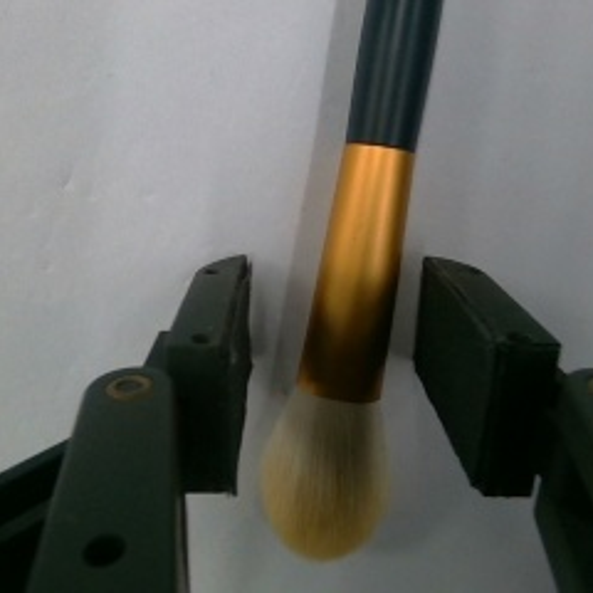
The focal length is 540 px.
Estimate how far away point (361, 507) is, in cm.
10.5
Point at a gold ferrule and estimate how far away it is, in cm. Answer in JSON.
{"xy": [352, 307], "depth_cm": 9.9}
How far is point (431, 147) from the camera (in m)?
0.104
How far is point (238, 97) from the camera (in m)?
0.103
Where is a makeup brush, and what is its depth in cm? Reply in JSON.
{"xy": [322, 478], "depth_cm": 10.4}
